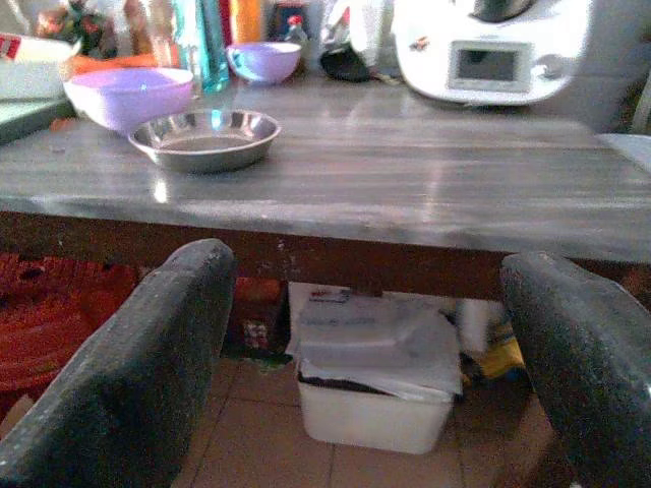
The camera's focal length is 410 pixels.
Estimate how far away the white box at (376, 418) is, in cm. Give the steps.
Actual size ≈ 29.5 cm
Opposite edges: (302, 413), (444, 424)
Size in pixels = √((444 − 302)² + (424 − 413)²) = 142 px
Depth = focal length × actual size ÷ size in pixels = 410 × 29.5 ÷ 142 = 85.2 cm
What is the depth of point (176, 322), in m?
0.07
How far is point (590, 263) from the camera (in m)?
0.30
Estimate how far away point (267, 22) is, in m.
0.85
